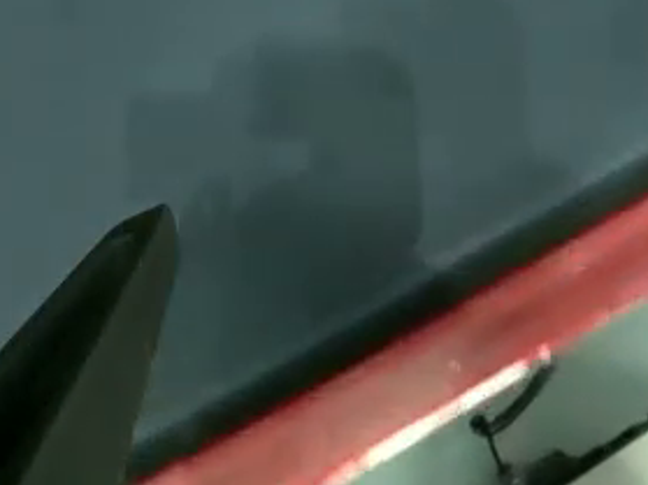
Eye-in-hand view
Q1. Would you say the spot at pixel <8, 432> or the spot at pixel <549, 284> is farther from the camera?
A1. The spot at pixel <549, 284>

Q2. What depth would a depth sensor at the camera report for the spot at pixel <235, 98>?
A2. Approximately 188 millimeters

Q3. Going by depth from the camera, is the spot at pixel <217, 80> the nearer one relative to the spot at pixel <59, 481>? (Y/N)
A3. N

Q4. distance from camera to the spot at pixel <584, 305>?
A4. Approximately 194 millimeters

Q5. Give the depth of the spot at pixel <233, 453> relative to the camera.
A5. Approximately 171 millimeters

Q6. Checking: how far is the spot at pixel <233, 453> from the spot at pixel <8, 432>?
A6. Approximately 86 millimeters

